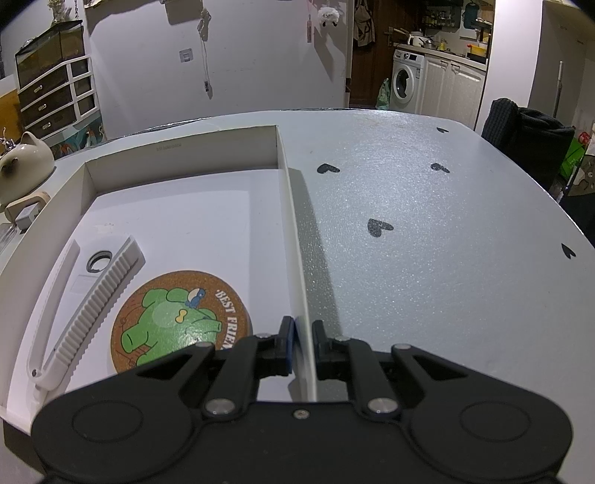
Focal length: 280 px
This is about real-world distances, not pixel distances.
How far off is the point at 531,336 from the point at 378,163?
269 millimetres

How far away from the viewer does the point at 279,55 sit?
902 millimetres

Which of the two, the point at 383,72 or the point at 531,336, is further from the camera?
the point at 383,72

Report the depth value at the point at 389,80.
2554 millimetres

Does the point at 378,163 lie beyond 800 millimetres of the camera?
no

